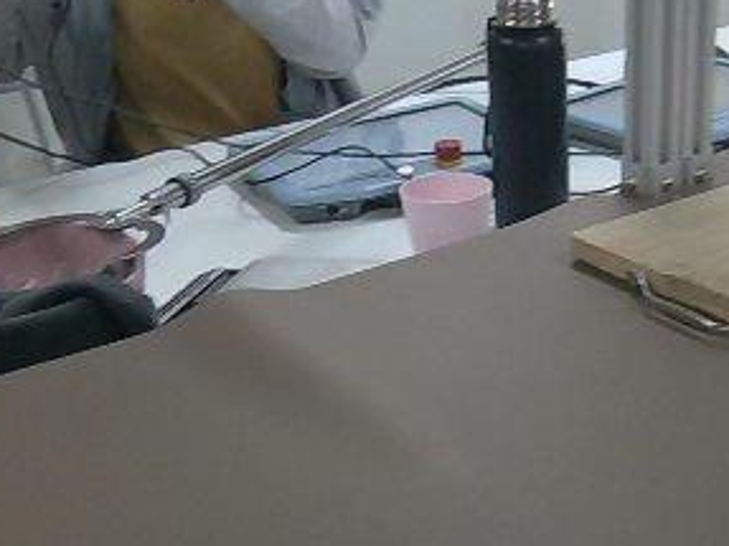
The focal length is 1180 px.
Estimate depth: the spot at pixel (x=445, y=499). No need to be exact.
The spot at pixel (x=445, y=499) sits about 0.53 metres away.
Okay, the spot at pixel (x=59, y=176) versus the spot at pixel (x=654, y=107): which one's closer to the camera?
Closer: the spot at pixel (x=654, y=107)
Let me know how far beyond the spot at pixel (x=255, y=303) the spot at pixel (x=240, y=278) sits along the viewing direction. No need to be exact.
It's 0.21 metres deeper.
